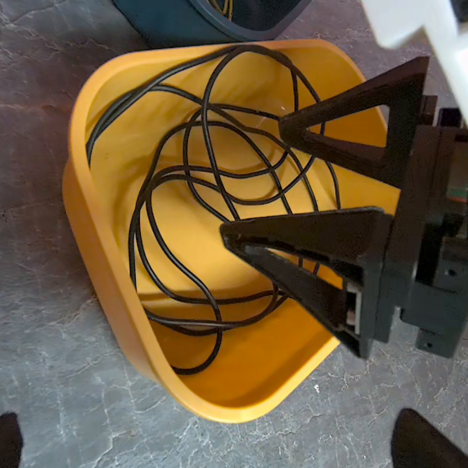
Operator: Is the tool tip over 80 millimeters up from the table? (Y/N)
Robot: Y
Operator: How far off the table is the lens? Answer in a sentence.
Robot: It's 205 millimeters up.
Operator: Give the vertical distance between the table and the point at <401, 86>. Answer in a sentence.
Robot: Its height is 128 millimeters.
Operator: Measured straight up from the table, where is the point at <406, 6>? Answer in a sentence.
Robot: It's 167 millimeters up.
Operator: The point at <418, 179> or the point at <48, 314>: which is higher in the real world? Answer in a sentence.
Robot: The point at <418, 179> is higher.
